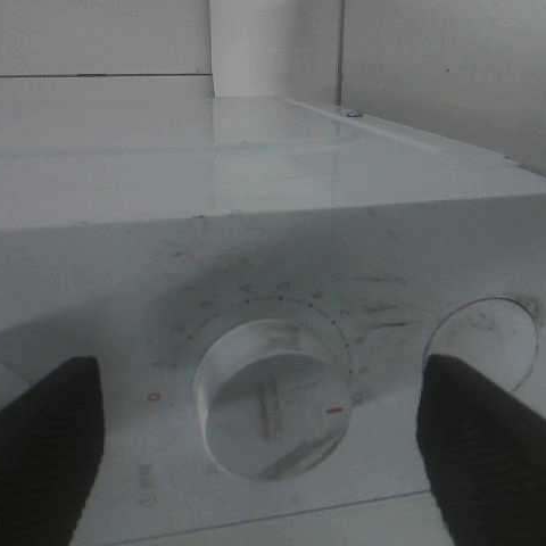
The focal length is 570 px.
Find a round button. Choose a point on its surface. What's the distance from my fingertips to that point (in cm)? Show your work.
Where the fingertips would meet: at (258, 398), depth: about 12.0 cm
Round button: at (272, 386), depth: about 13.5 cm
Ahead = object depth - fingertip depth = 13.5 - 12.0 = 1.5 cm
Right of the fingertips: about 0.3 cm
Down from the fingertips: about 0.1 cm
Straight-line distance = sqrt(ahead^2 + right^2 + down^2) = sqrt(1.5^2 + 0.3^2 + 0.1^2) = 1.5 cm
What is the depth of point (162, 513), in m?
0.16
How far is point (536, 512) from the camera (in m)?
0.08
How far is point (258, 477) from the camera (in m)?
0.14
